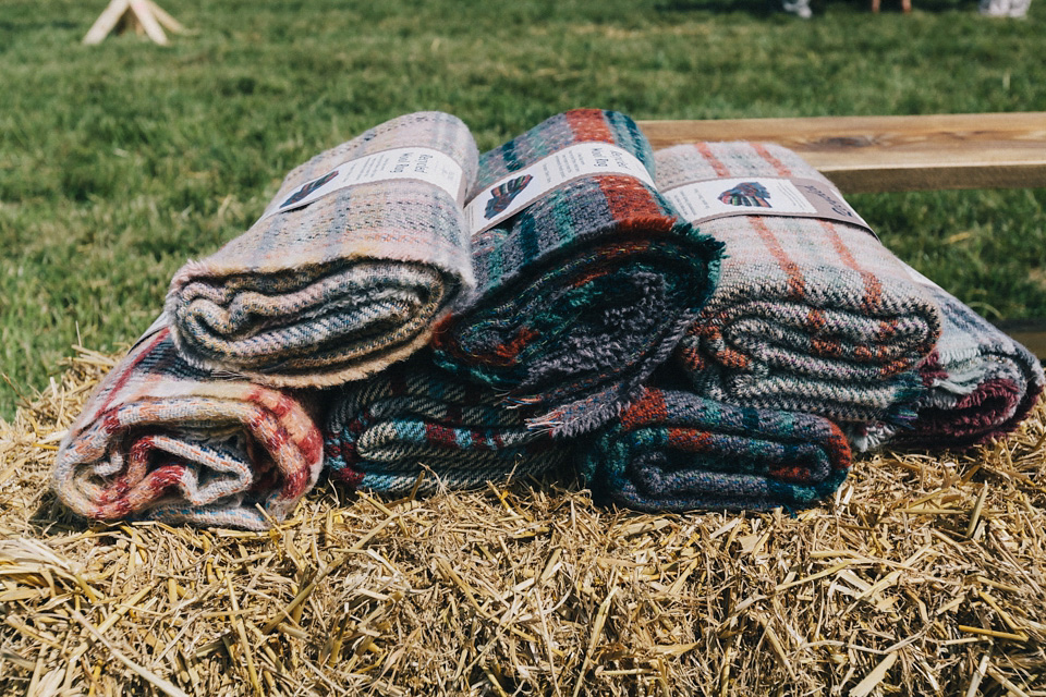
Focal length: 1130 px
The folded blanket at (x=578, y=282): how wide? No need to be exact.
28 cm

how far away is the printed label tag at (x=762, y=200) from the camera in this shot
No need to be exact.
115 cm

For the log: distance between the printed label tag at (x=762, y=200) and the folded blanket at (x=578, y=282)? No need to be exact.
28 cm

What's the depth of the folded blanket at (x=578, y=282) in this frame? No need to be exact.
96 cm

